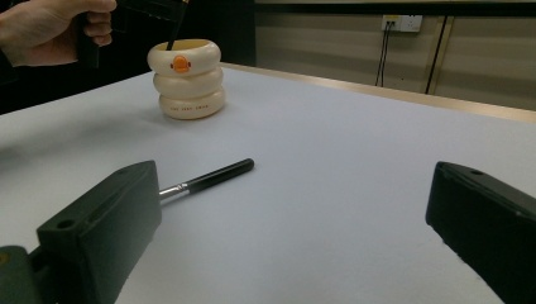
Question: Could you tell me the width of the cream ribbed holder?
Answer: 3.8 inches

